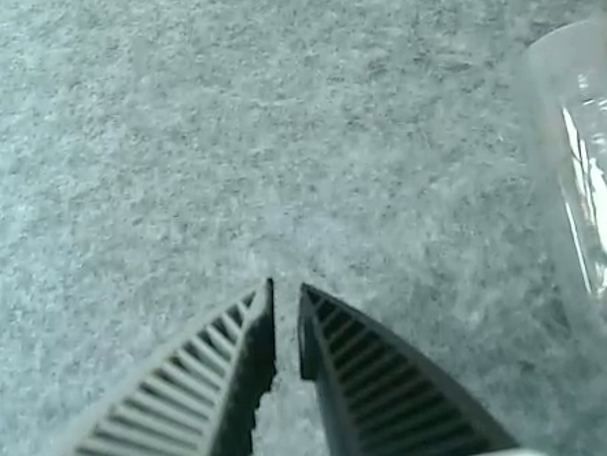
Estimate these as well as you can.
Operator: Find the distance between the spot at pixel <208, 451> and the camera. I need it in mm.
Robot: 83 mm
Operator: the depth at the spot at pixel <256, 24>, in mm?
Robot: 267 mm
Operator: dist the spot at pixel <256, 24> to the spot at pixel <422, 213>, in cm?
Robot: 12 cm
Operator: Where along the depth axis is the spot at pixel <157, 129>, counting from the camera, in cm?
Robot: 25 cm
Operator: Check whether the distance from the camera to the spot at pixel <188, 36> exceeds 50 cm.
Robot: no
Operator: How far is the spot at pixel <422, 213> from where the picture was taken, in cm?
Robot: 20 cm
